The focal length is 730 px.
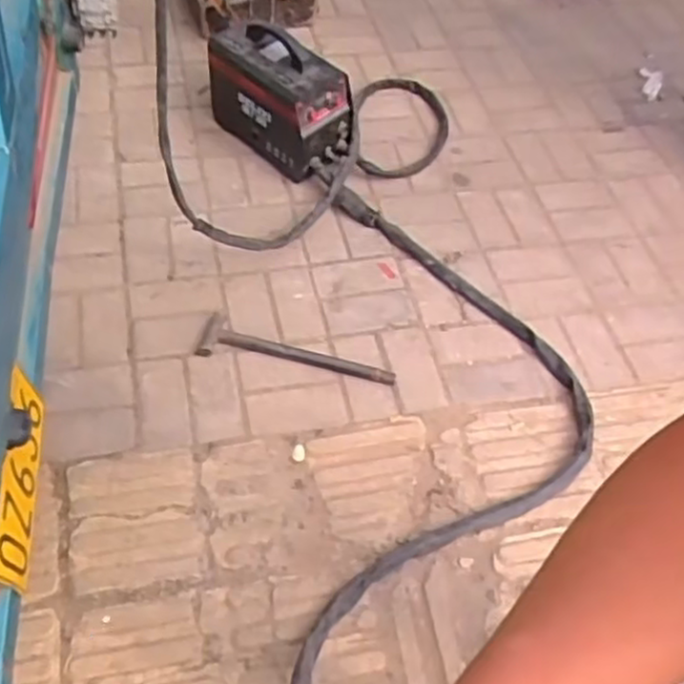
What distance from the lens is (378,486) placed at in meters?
1.317

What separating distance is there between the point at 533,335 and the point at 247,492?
65.9 cm

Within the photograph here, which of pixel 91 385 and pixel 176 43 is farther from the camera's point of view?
pixel 176 43

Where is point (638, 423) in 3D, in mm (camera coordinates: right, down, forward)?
(565, 155, 1462)

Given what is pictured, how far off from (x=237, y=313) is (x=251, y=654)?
24.92 inches

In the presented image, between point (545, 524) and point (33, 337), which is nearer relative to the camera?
point (33, 337)

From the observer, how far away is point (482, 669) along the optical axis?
337 millimetres

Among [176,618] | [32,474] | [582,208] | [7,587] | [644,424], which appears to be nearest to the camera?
[7,587]

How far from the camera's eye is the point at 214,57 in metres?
1.587

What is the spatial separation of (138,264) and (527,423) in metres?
0.845

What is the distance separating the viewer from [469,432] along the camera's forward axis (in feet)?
4.595

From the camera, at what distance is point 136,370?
1369 millimetres

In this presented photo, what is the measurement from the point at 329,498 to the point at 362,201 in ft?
2.205

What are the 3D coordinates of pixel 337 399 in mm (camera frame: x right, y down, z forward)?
(-11, 108, 1393)

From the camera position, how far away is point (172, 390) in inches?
53.31

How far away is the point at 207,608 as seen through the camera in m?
1.154

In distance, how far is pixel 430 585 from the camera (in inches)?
48.42

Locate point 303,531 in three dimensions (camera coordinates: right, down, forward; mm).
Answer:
(-67, 323, 1255)

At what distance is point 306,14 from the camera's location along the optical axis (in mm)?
1936

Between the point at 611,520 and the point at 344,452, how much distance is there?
100.1 cm

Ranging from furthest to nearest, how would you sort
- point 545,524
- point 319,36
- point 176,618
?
point 319,36 → point 545,524 → point 176,618

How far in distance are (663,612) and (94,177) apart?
1.544m

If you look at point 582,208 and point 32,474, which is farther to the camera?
point 582,208
